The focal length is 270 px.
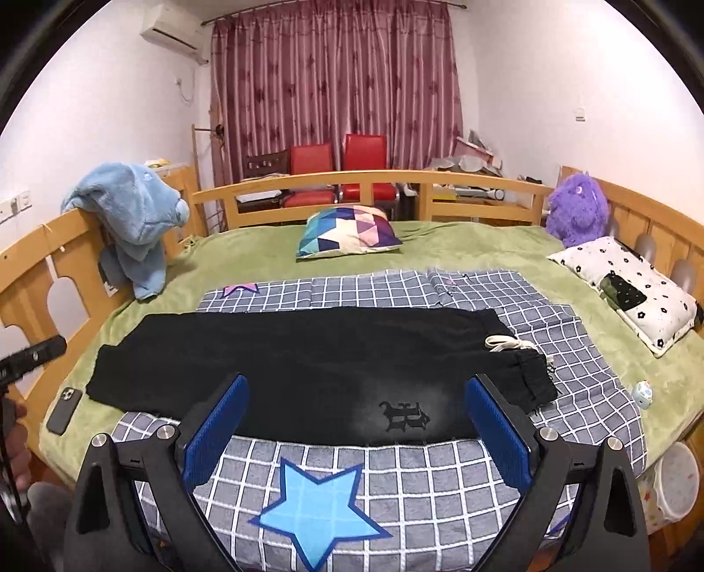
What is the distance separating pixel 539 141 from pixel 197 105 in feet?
9.45

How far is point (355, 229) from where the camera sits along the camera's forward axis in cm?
92.6

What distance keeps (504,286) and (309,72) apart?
94.60 inches

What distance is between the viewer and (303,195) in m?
1.87

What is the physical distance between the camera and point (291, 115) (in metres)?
1.97

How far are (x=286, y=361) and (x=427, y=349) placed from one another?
0.850 feet

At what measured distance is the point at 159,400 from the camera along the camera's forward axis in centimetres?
37.5

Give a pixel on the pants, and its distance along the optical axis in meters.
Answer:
(308, 357), 0.490 meters

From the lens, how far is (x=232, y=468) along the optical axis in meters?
0.30

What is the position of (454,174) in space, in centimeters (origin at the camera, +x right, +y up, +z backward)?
(44.3, 56.8, -108.2)

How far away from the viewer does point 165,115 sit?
1348 mm

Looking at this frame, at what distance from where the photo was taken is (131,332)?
552mm

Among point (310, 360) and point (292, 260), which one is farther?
point (292, 260)

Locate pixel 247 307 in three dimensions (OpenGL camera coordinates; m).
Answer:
(-0.279, -0.018, -0.661)

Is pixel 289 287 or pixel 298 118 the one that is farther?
pixel 298 118

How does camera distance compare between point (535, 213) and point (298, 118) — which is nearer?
point (535, 213)

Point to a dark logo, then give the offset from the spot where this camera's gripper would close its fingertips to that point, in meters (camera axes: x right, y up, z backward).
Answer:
(405, 416), offset (0.068, -0.128, -0.227)

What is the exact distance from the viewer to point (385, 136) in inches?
80.81

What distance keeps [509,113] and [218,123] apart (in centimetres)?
256.8
